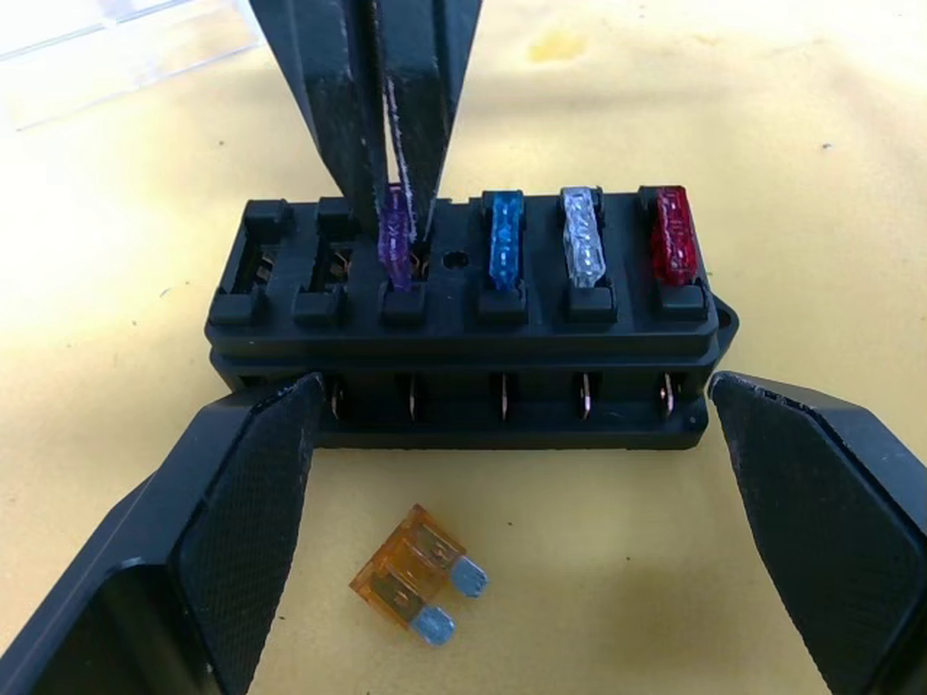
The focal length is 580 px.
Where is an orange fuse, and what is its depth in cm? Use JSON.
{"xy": [416, 578], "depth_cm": 10.1}
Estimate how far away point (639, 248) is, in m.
0.106
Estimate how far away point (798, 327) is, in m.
0.125
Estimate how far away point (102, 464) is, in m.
0.119
